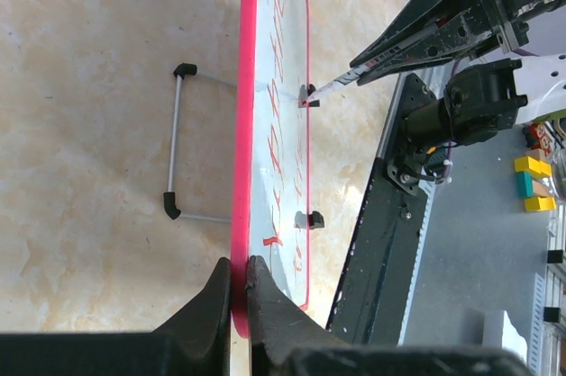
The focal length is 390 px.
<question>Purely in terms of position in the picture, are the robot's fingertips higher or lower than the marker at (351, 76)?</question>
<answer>Lower</answer>
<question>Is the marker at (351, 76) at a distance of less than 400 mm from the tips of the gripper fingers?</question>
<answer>Yes</answer>
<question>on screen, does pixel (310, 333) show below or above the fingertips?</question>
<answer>Below</answer>
